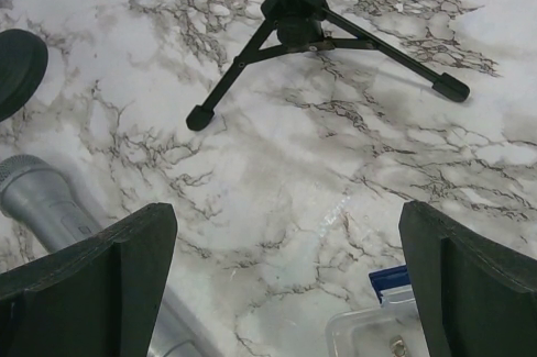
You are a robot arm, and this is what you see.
Which side of the silver microphone at 33,193 do I put my fingers on to slide it closer to the gripper, right or left, in the camera view?
(A) right
(B) left
B

Suppose a sheet of paper hides the photo's left half. Would most of the small black stand at 1,73 be hidden?
(A) yes
(B) no
A

If this photo were flipped left to right, which half would the silver microphone at 33,193 appear in, left or right?
(A) left
(B) right
B

